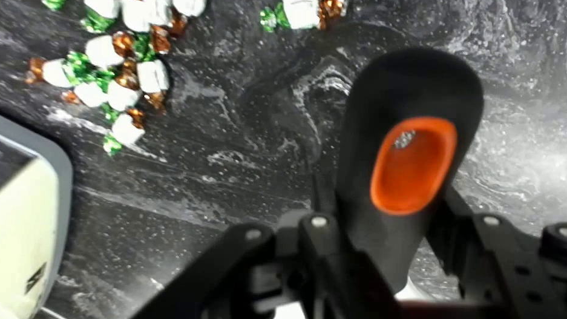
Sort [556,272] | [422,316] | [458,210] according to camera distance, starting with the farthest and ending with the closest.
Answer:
1. [458,210]
2. [556,272]
3. [422,316]

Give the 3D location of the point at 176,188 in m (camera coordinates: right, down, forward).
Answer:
(-0.089, 0.024, 0.376)

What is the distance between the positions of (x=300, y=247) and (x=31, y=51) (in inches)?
11.67

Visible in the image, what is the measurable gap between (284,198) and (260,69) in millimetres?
113

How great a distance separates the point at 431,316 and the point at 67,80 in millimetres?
308

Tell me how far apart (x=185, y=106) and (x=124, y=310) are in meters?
0.282

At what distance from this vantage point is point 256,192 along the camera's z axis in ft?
1.193

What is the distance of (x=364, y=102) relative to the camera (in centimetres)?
12.3

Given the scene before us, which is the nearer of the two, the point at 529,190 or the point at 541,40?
the point at 541,40

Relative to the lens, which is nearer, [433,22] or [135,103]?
[433,22]

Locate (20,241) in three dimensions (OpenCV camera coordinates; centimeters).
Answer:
(-19.2, 6.0, 33.2)

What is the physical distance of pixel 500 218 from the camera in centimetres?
12.8

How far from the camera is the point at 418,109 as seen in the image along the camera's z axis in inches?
4.56

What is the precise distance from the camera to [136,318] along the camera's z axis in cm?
9.0

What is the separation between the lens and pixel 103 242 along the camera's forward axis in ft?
1.422

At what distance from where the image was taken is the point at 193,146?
13.70 inches

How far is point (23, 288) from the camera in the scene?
1.189 ft

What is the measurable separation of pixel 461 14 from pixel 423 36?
24 millimetres

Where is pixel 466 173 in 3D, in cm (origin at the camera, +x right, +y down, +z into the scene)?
(13.2, 1.0, 31.7)

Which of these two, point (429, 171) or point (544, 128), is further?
point (544, 128)

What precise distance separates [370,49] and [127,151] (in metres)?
0.209

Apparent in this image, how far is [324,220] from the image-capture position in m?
0.128

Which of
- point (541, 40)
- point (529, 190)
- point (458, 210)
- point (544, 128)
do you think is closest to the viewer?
point (458, 210)
